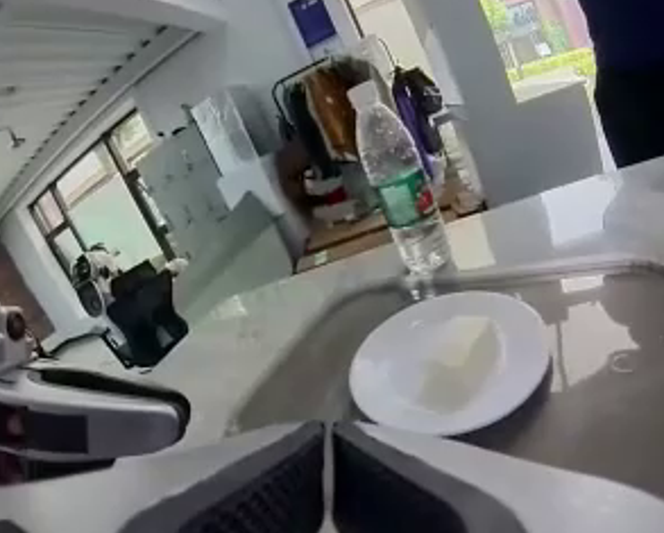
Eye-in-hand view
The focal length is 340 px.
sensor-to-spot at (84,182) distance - 4.04 meters
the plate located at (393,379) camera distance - 0.27 meters
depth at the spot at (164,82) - 3.07 meters
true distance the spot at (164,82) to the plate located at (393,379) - 3.88 meters
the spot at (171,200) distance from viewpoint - 3.19 meters
